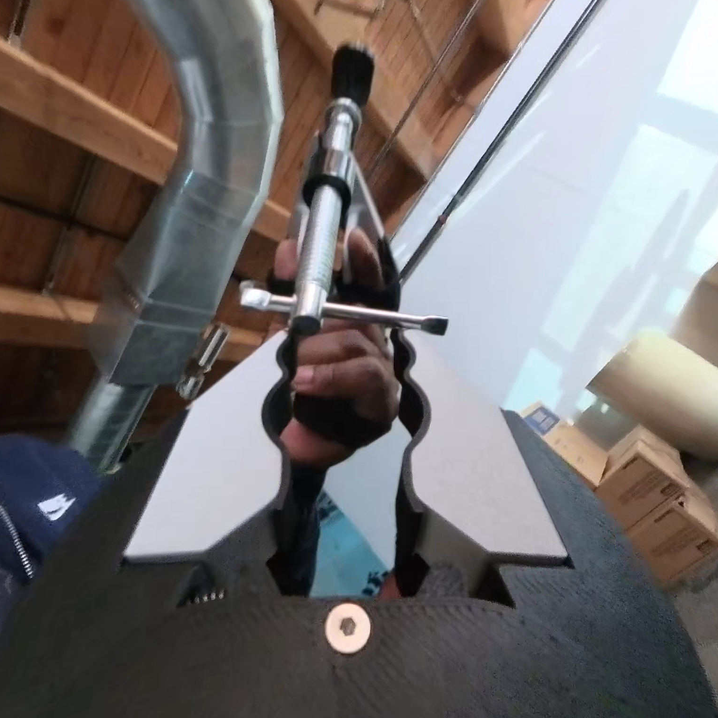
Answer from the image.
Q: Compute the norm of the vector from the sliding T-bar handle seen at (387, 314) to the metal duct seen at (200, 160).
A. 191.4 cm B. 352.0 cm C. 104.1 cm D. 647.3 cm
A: A. 191.4 cm
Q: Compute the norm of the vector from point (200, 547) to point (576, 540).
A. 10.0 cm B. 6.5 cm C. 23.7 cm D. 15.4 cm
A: B. 6.5 cm
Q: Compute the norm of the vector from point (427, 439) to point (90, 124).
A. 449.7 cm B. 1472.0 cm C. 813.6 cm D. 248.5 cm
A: D. 248.5 cm
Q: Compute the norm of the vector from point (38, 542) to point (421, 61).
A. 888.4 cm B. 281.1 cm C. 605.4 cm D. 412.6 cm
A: D. 412.6 cm
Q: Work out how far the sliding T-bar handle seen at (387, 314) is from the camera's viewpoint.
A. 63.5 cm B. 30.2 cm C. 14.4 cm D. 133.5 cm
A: C. 14.4 cm
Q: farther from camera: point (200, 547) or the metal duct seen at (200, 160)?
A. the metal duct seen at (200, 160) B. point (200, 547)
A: A. the metal duct seen at (200, 160)
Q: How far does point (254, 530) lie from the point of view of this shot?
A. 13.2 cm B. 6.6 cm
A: B. 6.6 cm
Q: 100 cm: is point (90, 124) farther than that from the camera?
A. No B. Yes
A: B. Yes
